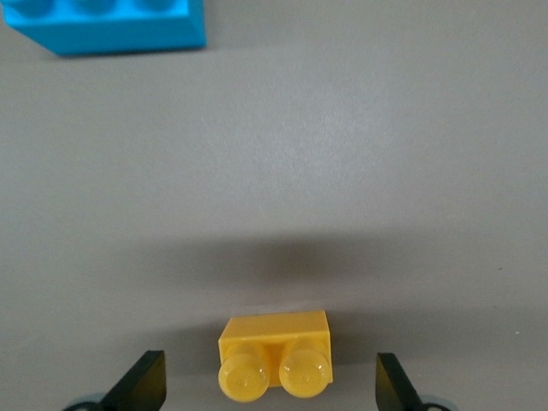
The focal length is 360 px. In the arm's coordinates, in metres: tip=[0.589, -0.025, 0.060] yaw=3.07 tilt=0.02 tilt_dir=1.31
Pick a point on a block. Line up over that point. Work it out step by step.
Block: at (276, 349)
Going straight down, the gripper lands at: (277, 323)
Gap right in the picture: about 0.000 m
Gap up in the picture: about -0.011 m
Picture right, in the arm's axes = (cos(yaw), sin(yaw)) = (cos(3.07), sin(3.07)) = (-0.997, 0.072)
Picture up, in the arm's axes = (-sin(yaw), cos(yaw)) = (-0.072, -0.997)
Move = gap right * picture right + gap up * picture up = 0.000 * (-0.997, 0.072) + (-0.011) * (-0.072, -0.997) = (0.001, 0.011) m
Target = tip + move = (0.589, -0.025) + (0.001, 0.011) = (0.590, -0.014) m
Distance to move = sqrt(0.001^2 + 0.011^2) = 0.011 m
Lined up before the move (within 0.02 m)? 0.011 < 0.02, so yes
